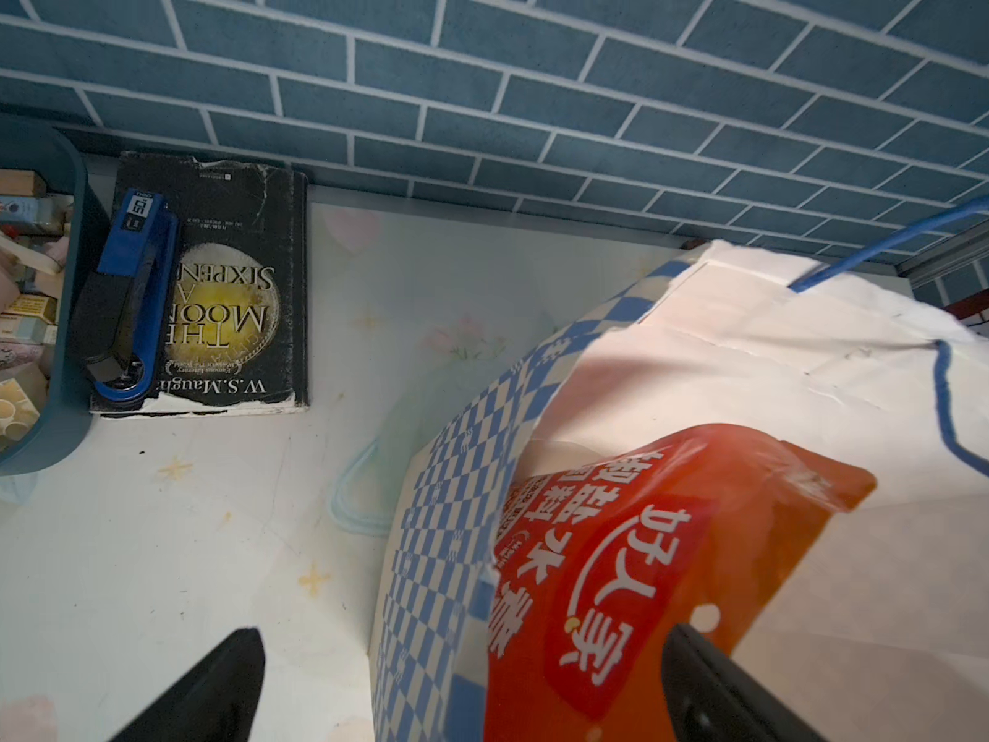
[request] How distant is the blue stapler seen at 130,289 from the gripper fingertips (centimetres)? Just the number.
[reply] 31.9
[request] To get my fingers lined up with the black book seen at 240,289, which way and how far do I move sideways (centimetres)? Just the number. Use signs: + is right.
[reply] -18.6
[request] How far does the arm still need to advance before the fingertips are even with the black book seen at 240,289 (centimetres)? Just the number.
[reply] 29.0
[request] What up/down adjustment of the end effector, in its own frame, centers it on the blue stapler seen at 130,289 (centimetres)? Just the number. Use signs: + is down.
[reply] -2.2
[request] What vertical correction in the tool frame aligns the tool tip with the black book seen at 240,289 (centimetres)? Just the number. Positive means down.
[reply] -0.6
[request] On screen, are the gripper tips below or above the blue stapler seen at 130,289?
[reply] below
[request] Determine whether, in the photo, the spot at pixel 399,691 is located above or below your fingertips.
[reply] below
